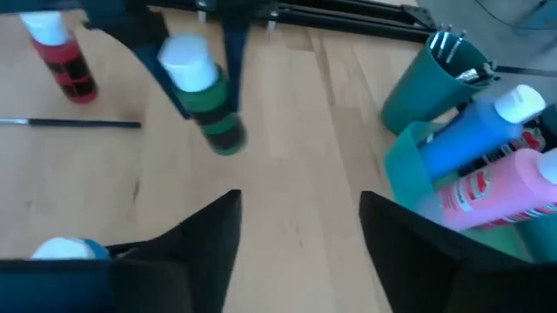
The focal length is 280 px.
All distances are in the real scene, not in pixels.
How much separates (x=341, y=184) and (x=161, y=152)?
0.697ft

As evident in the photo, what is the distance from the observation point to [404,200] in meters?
0.339

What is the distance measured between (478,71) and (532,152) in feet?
0.419

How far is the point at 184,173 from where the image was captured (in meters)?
0.304

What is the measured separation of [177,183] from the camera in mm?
296

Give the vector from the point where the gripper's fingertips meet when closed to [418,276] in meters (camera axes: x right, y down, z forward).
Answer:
(0.025, 0.012, -0.039)

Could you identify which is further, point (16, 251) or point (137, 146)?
point (137, 146)

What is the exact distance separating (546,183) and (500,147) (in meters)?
0.051

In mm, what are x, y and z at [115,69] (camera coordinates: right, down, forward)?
(-198, -103, 343)

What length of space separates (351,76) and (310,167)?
185 mm

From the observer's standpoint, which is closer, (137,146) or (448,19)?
(137,146)

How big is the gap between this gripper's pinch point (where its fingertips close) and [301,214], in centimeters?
21.2

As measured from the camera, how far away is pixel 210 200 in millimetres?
297

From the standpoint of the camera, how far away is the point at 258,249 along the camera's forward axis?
285 mm

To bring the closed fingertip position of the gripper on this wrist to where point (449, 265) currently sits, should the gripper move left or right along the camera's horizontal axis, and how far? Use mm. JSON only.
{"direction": "right", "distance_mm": 26}

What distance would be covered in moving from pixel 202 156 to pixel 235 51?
0.553 ft

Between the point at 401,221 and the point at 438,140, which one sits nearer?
the point at 401,221

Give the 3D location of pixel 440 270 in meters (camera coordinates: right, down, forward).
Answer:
(0.036, 0.026, 0.063)

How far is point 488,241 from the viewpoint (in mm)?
360

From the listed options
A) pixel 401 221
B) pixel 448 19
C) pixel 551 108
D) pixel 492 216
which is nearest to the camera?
pixel 401 221

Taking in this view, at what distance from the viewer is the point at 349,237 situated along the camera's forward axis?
1.036ft

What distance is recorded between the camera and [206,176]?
30.8cm

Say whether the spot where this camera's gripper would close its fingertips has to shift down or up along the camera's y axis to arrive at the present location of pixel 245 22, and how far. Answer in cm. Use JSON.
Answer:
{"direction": "up", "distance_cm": 9.5}

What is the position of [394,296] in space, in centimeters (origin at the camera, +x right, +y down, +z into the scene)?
(3.4, 4.1, 8.2)

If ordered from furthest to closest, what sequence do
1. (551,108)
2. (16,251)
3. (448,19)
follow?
(448,19) > (551,108) > (16,251)

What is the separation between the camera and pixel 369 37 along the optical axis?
1.657 feet

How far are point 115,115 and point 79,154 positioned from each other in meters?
0.057
